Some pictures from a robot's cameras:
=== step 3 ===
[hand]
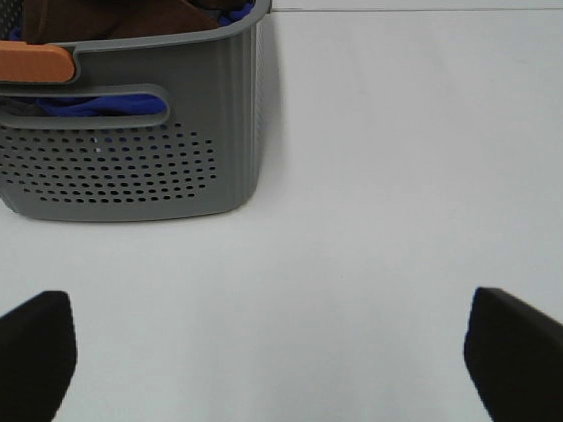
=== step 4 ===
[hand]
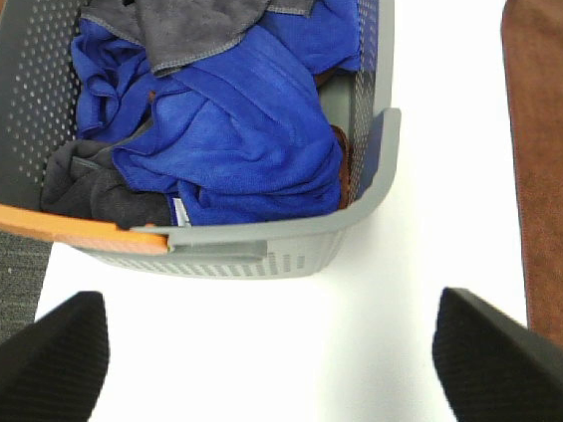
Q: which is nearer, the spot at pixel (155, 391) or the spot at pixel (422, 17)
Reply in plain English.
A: For the spot at pixel (155, 391) versus the spot at pixel (422, 17), closer to the camera is the spot at pixel (155, 391).
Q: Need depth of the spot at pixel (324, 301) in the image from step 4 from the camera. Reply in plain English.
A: The spot at pixel (324, 301) in the image from step 4 lies at roughly 43.3 cm from the camera.
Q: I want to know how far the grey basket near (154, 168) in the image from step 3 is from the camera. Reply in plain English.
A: Along the camera's viewing axis, the grey basket near (154, 168) in the image from step 3 is 38.2 cm out.
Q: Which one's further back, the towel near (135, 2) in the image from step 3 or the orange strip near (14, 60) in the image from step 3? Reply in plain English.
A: Comparing the towel near (135, 2) in the image from step 3 with the orange strip near (14, 60) in the image from step 3, the object at greater depth is the towel.
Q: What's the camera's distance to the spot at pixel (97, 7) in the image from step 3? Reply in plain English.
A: The spot at pixel (97, 7) in the image from step 3 has a depth from the camera of 45.0 cm.
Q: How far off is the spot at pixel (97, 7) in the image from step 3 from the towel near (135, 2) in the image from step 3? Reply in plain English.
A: The straight-line distance between the towel near (135, 2) in the image from step 3 and the spot at pixel (97, 7) in the image from step 3 is 3.5 cm.
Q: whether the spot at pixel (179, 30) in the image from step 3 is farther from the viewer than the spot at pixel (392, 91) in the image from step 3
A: nope
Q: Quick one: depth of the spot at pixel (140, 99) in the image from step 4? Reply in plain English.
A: The spot at pixel (140, 99) in the image from step 4 sits 43.2 cm from the camera.
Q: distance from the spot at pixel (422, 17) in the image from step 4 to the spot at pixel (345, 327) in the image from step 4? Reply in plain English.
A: The 3D distance between the spot at pixel (422, 17) in the image from step 4 and the spot at pixel (345, 327) in the image from step 4 comes to 33.4 cm.
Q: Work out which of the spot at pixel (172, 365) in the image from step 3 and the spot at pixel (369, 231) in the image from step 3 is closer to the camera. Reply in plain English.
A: Of the two, the spot at pixel (172, 365) in the image from step 3 and the spot at pixel (369, 231) in the image from step 3, the one nearest the camera is the spot at pixel (172, 365) in the image from step 3.
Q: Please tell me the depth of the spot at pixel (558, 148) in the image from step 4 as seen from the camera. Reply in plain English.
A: The spot at pixel (558, 148) in the image from step 4 appears at a camera distance of 47.1 cm.
